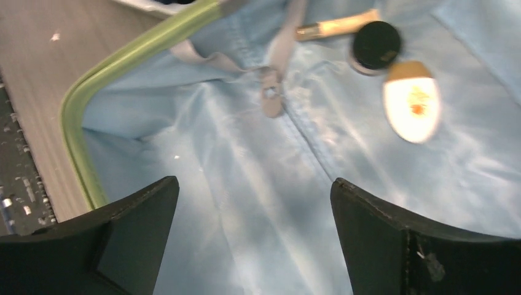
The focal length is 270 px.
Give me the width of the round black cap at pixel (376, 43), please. 6.3 cm
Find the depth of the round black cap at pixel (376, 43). Its depth is about 32.5 cm.
